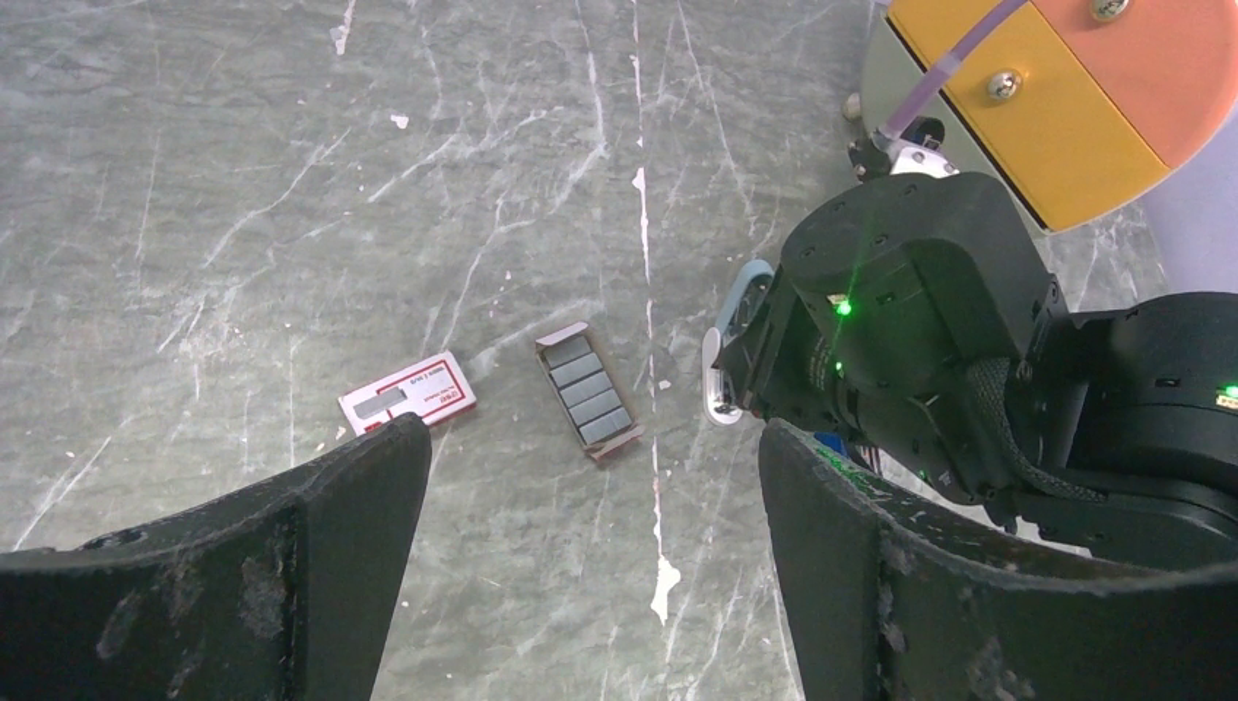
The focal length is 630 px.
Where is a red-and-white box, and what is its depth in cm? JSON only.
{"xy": [427, 390], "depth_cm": 36.6}
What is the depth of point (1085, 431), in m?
0.199
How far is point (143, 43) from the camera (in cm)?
39.9
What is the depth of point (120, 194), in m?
0.364
